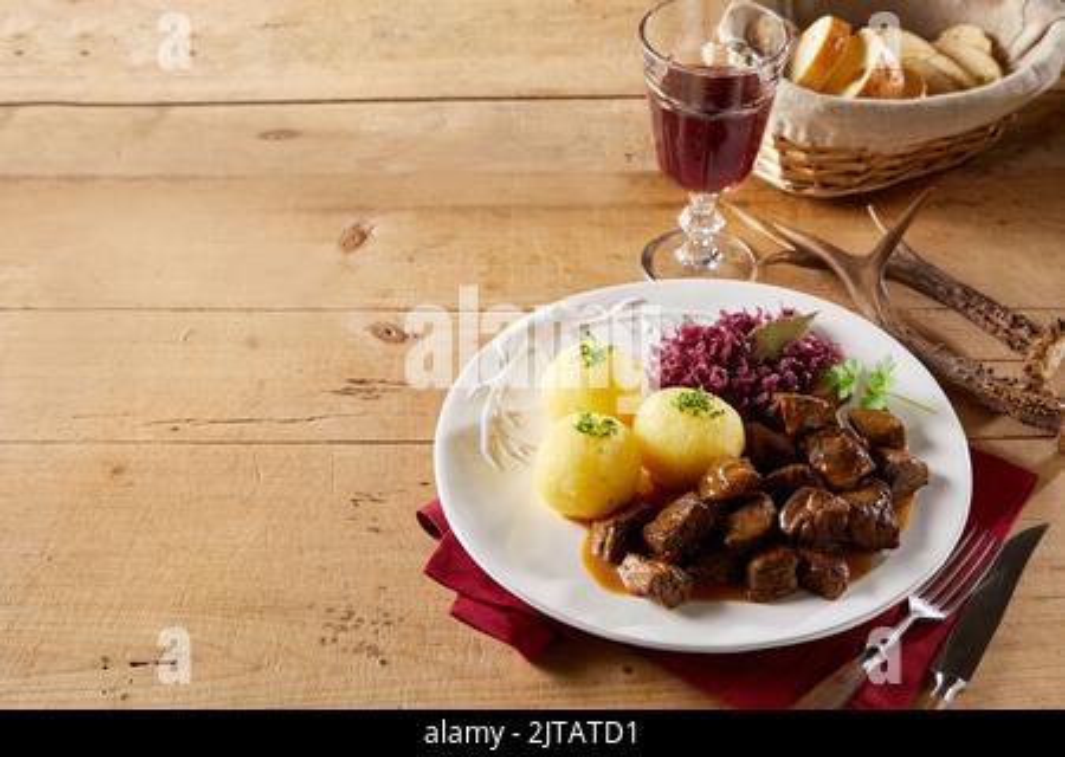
How wide does the silver knife measure, in centimeters? Roughly is fine.
2 centimeters
The silver fork is how far from the camera, in centimeters? Roughly is fine.
100 centimeters
Estimate how far from the lens the dark red napkin is. Measure in centimeters. Roughly is fine.
99 centimeters
What's the spatial distance between the green parsley garnish at (869, 384) and the potato dumpling at (685, 434), in centimeters? Roughly is fine.
13 centimeters
How long is the white ceramic plate, as best you can tell, in centimeters? Roughly is fine.
26 centimeters
Can I get the width of the potato dumpling at (685, 434), in centimeters? Roughly is fine.
5 centimeters
